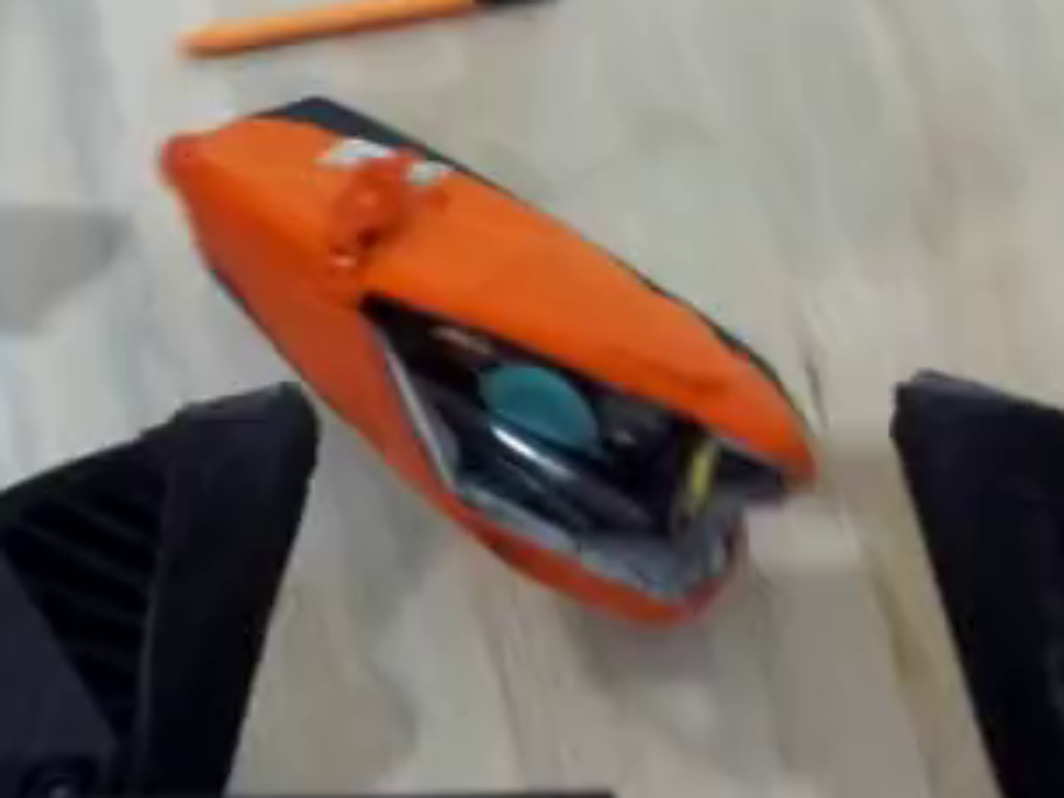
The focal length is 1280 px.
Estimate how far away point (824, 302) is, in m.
0.439
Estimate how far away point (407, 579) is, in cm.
46.0
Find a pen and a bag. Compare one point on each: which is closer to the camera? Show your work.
Pen: pixel (355, 15), depth ≈ 46.3 cm
Bag: pixel (407, 288), depth ≈ 36.5 cm
Compare the depths: 36.5 < 46.3
Closer: bag
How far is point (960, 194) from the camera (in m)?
0.433
